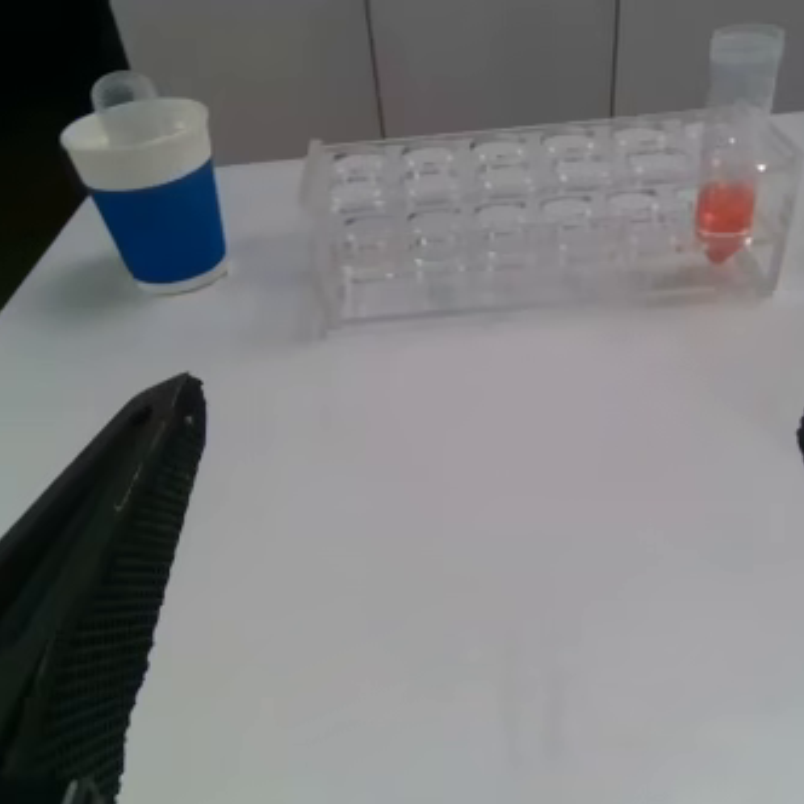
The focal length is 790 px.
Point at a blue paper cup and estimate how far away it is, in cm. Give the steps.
Location: (148, 180)
Endpoints: (97, 205), (215, 189)
Span in the image = √((215 - 97)² + (205 - 189)²) = 119 px
Actual span ≈ 6.3 cm
Distance from the camera = focal length × actual span / span in the image = 790 × 6.3 / 119 = 41.8 cm
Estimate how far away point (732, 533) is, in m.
0.289
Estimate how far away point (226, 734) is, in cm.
24.8
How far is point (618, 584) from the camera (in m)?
0.276
